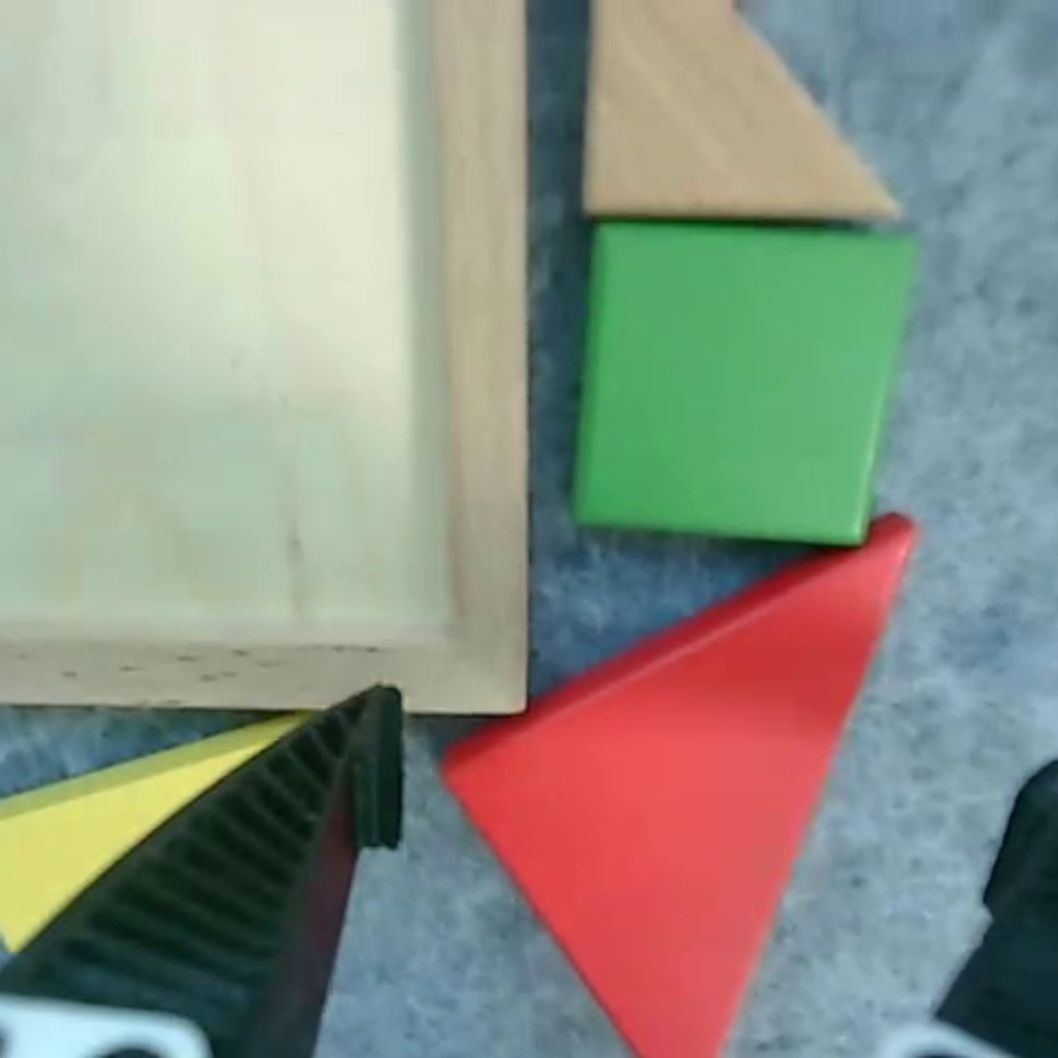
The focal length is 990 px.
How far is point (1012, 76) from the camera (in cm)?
11.1
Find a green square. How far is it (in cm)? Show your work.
Position in the image: (741, 342)
Edges: (732, 533), (756, 228)
Span in the image = sqrt((756 - 732)^2 + (533 - 228)^2) = 306 px
Physical span: about 3.5 cm
Depth = focal length * physical span / span in the image = 990 * 3.5 / 306 = 11.3 cm
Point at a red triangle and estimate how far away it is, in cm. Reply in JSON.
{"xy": [644, 803], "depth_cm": 13.2}
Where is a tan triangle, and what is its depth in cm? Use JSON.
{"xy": [704, 131], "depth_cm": 10.8}
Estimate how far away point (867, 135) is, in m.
0.11
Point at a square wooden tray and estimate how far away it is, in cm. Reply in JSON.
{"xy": [67, 534], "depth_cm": 13.5}
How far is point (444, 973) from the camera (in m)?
0.15
